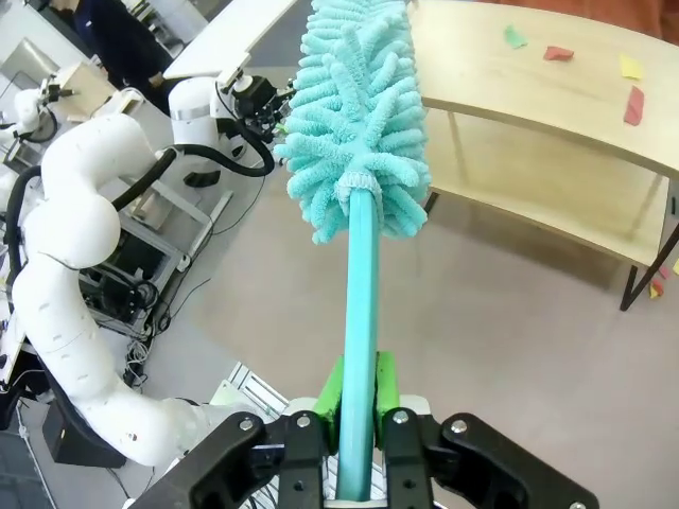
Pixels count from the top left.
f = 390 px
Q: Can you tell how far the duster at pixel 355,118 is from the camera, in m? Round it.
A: About 0.14m.
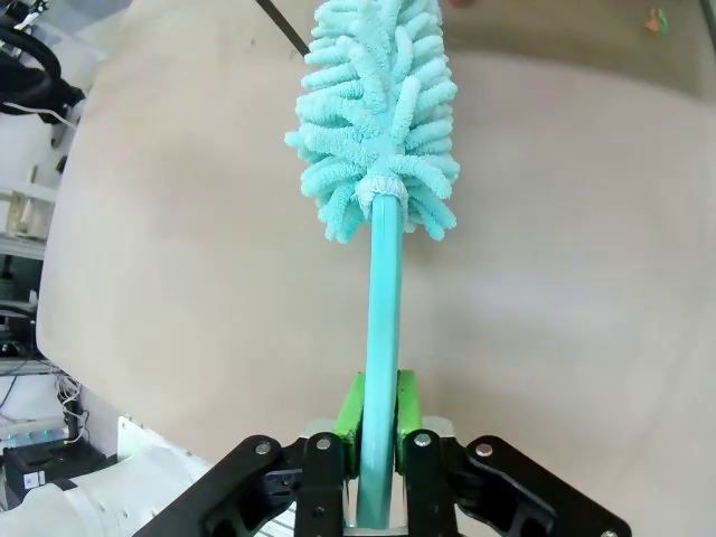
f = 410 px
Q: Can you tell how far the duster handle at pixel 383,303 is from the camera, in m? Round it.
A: About 0.12m.
